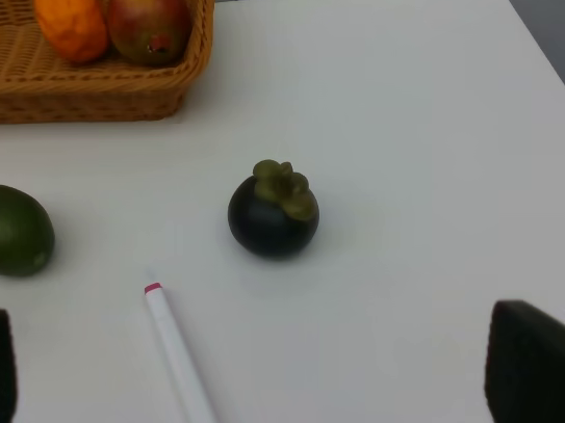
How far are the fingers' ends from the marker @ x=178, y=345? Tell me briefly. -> 27.7 cm, roughly.
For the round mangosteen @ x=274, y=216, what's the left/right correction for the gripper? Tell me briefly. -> It comes to 2.5 cm right.
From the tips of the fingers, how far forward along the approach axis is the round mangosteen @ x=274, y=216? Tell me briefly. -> Around 26.4 cm to go.
